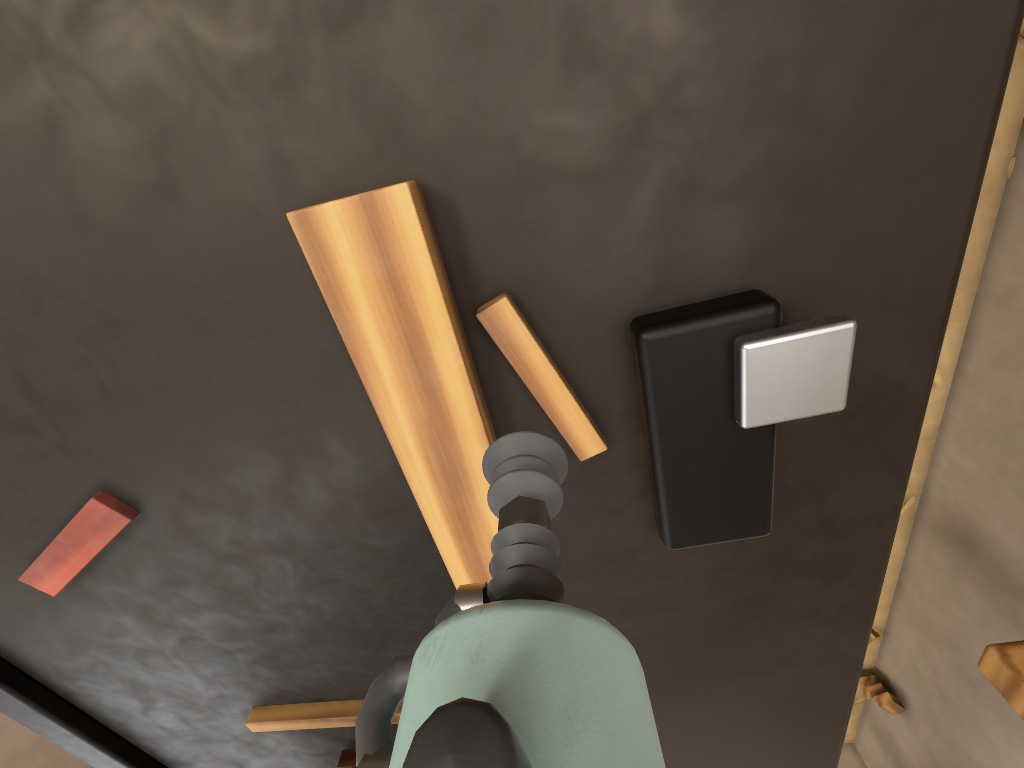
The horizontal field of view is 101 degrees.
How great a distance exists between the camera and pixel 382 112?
29.1cm

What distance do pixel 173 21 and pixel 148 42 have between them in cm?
2.3

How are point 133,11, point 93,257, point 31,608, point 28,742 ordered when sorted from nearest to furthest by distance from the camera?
point 133,11 < point 93,257 < point 31,608 < point 28,742

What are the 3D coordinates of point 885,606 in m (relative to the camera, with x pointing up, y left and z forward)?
(-0.900, -1.511, 1.705)

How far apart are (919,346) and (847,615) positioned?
0.392 meters

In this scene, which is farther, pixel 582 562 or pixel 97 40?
pixel 582 562

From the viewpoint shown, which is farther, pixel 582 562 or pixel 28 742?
pixel 28 742

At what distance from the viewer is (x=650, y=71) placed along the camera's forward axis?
0.276 meters

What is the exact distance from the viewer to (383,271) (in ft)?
1.015

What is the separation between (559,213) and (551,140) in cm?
4.9

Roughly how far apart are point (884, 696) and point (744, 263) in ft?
7.876

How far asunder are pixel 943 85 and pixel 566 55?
0.248m

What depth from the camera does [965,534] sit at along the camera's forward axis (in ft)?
4.173

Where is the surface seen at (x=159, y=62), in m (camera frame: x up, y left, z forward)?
(0.213, 0.234, 0.280)

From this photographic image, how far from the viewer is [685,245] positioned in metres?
0.329

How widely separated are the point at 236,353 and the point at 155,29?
0.231 m

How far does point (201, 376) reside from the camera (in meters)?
0.397

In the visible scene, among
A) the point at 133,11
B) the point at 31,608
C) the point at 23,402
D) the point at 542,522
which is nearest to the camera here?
the point at 542,522

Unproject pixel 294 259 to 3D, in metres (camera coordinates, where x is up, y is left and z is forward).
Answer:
(0.101, 0.176, 0.341)

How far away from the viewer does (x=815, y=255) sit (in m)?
0.331

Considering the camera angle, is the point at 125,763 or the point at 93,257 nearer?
the point at 93,257

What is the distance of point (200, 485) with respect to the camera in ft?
1.524

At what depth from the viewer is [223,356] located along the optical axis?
15.19 inches
